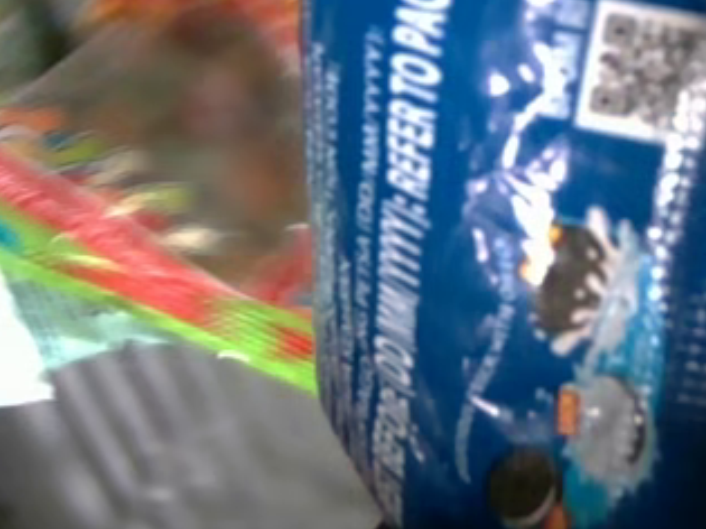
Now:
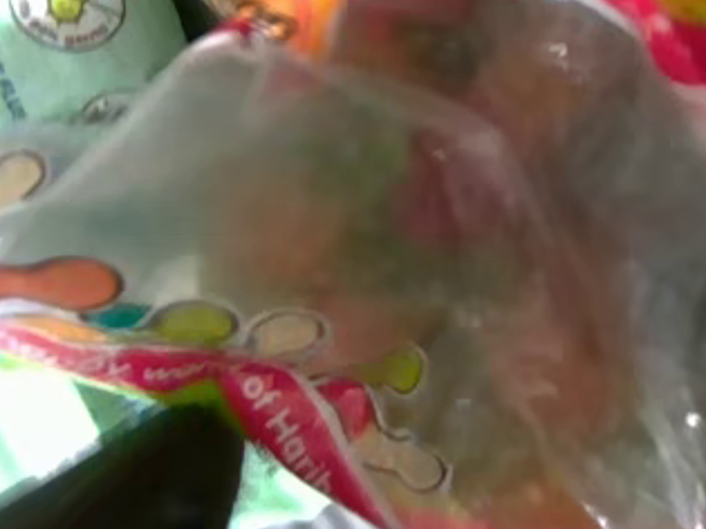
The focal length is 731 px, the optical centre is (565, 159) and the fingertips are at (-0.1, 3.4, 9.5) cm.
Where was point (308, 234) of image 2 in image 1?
[141, 115]
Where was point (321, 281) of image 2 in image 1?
[147, 138]
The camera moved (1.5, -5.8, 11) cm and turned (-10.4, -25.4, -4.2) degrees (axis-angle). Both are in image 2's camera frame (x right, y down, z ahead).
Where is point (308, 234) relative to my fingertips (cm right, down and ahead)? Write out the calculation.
Same point in image 1: (141, 115)
Lens distortion: small
Without the rotation = (141, 115) rotated by (10.4, 25.4, 4.2) degrees = (507, -25)
Shift in y = -25 - 234 = -259 px
Pixels from centre = -25 - 159 = -184 px
Depth = (focal length * move down - pixels from centre * move ahead) / shift = (731 * (-5.8) - (-184) * 11) / (-259) = (-4239.8 - (-2024)) / (-259) = -2215.8 / (-259) = 8.6 cm
Right of the camera = (x - centre x) * depth / focal length = (308 - 565) * 8.6 / 731 = -3.0 cm
Down from the camera = (y - centre y) * depth / focal length = (234 - 159) * 8.6 / 731 = 0.9 cm
Offset = (right, down, depth) - fingertips = (-3.0, 0.9, 8.6) - (-0.1, 3.4, 9.5) = (-2.9, -2.5, -0.9) cm
Between the fingers? no
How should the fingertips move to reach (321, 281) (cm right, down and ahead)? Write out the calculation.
Same point in image 1: (147, 138)
Lens distortion: small
Without the rotation = (147, 138) rotated by (10.4, 25.4, 4.2) degrees = (512, -4)
Shift in y = -4 - 281 = -285 px
Pixels from centre = -4 - 159 = -163 px
Depth = (focal length * move down - pixels from centre * move ahead) / shift = (731 * (-5.8) - (-163) * 11) / (-285) = (-4239.8 - (-1793)) / (-285) = -2446.8 / (-285) = 8.6 cm
Right of the camera = (x - centre x) * depth / focal length = (321 - 565) * 8.6 / 731 = -2.9 cm
Down from the camera = (y - centre y) * depth / focal length = (281 - 159) * 8.6 / 731 = 1.4 cm
Offset = (right, down, depth) - fingertips = (-2.9, 1.4, 8.6) - (-0.1, 3.4, 9.5) = (-2.8, -2.0, -0.9) cm
Between the fingers? no
